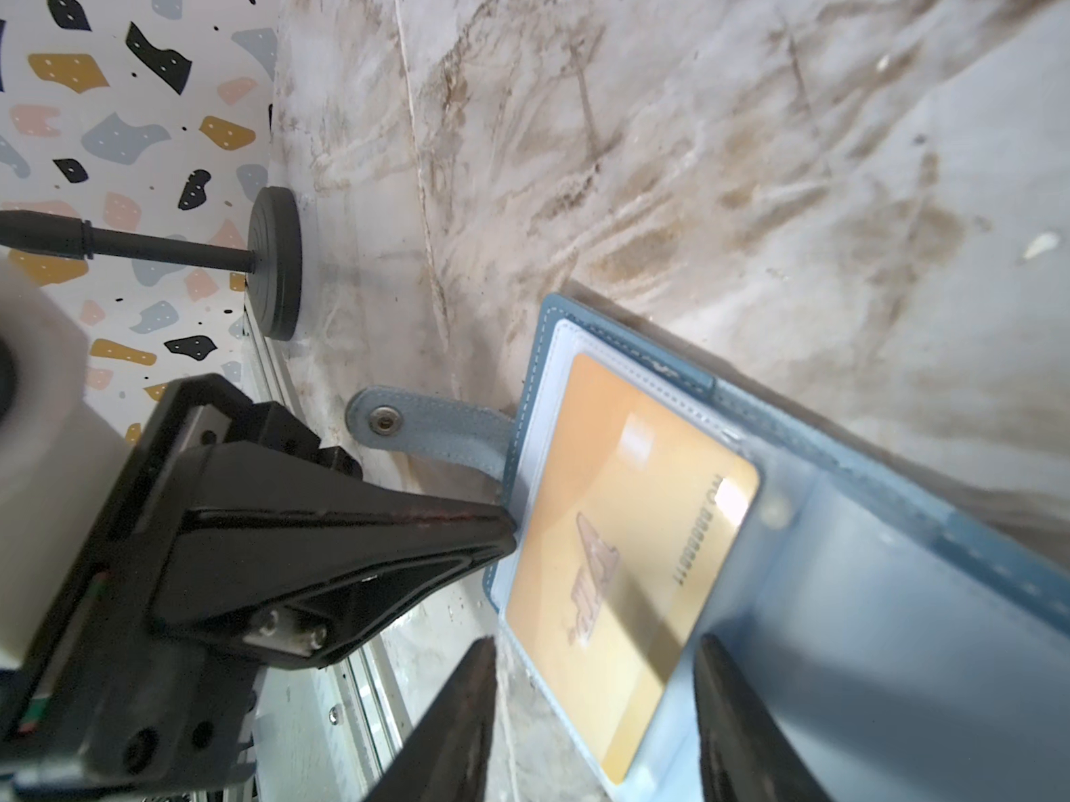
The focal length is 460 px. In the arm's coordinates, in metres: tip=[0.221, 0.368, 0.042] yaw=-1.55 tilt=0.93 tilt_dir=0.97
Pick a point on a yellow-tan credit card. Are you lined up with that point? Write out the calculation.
Yellow-tan credit card: pixel (647, 492)
Where the gripper would land if lowered vertically: (632, 639)
Gap right in the image: about 0.006 m
Gap up in the image: about 0.032 m
Image right, in the arm's axes = (cos(yaw), sin(yaw)) = (cos(-1.55), sin(-1.55)) = (0.021, -1.000)
Image up, in the arm's axes = (-sin(yaw), cos(yaw)) = (1.000, 0.021)
Move = gap right * image right + gap up * image up = 0.006 * (0.021, -1.000) + 0.032 * (1.000, 0.021) = (0.032, -0.005) m
New position = tip + move = (0.221, 0.368) + (0.032, -0.005) = (0.253, 0.363) m
Distance to move = sqrt(0.032^2 + (-0.005)^2) = 0.032 m
Lined up (within 0.02 m)? 0.032 >= 0.02, so no
